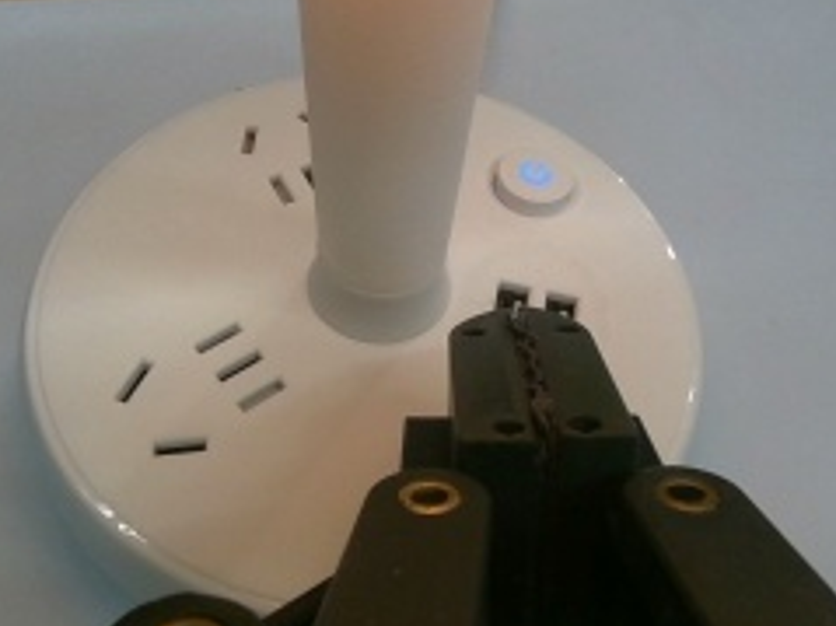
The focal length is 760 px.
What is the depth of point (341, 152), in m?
0.10
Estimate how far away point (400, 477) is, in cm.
7.6
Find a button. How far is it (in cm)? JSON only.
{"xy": [529, 176], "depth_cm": 14.6}
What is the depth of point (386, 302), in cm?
11.9
